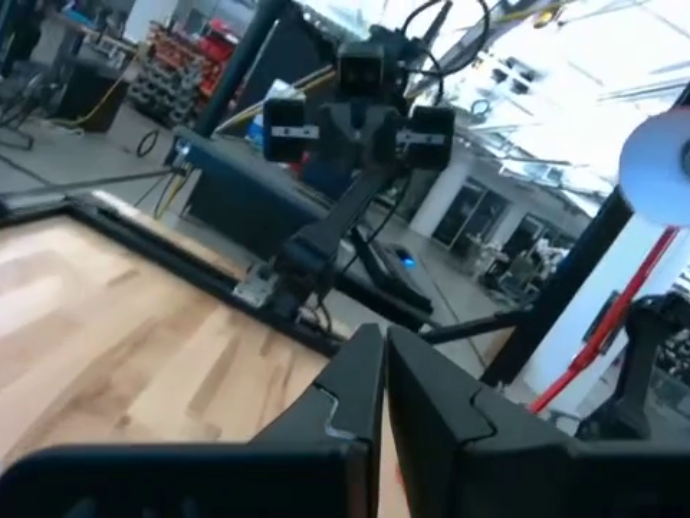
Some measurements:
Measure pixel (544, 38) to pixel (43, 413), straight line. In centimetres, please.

Just about 475.1 centimetres.

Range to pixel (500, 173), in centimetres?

I'd say 449.0 centimetres.

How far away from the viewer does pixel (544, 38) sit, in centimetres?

Roughly 414.2 centimetres from the viewpoint.

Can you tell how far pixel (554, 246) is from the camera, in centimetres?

Close to 443.4 centimetres.

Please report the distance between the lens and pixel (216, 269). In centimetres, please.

78.6 centimetres.

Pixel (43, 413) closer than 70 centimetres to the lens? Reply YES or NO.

YES

